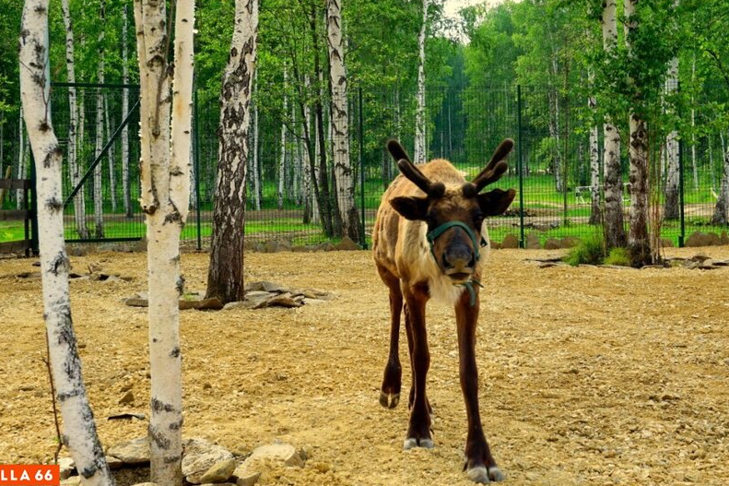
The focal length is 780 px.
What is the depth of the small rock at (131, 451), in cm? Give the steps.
Edge pixels: (107, 456), (149, 449)
True size ≈ 22.5 cm
Apparent size = sqrt((149 - 107)^2 + (456 - 449)^2) = 43 px
Depth = focal length * true size / apparent size = 780 * 22.5 / 43 = 408.1 cm
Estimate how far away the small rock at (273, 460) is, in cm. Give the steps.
Edge pixels: (234, 471), (304, 459)
True size ≈ 37.6 cm
Apparent size = sqrt((304 - 234)^2 + (471 - 459)^2) = 71 px
Depth = focal length * true size / apparent size = 780 * 37.6 / 71 = 413.1 cm
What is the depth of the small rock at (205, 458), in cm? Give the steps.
Edge pixels: (181, 462), (236, 462)
True size ≈ 28.0 cm
Apparent size = 236 - 181 = 55 px
Depth = focal length * true size / apparent size = 780 * 28.0 / 55 = 397.1 cm
